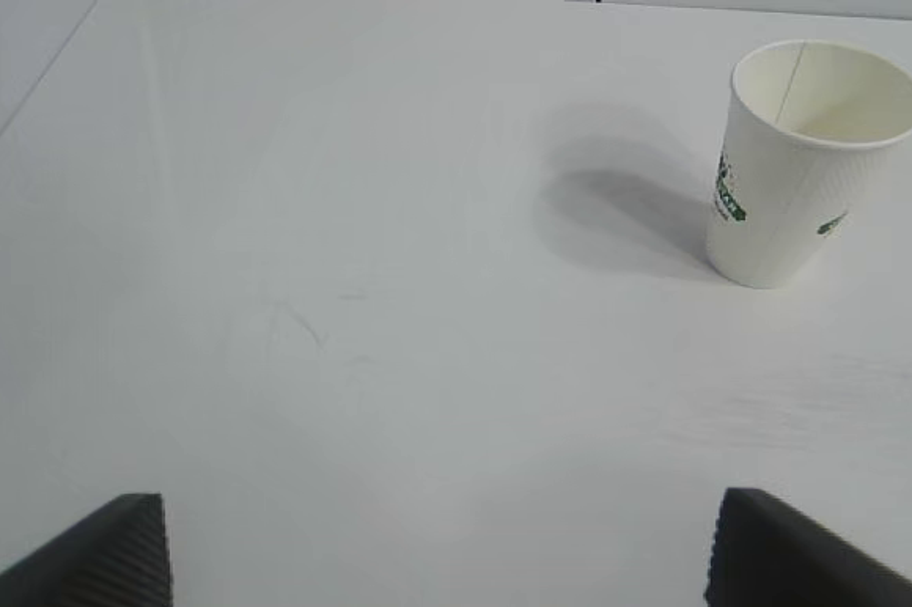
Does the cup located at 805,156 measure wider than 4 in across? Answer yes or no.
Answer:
No.
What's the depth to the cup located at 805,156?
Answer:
Roughly 39.5 cm.
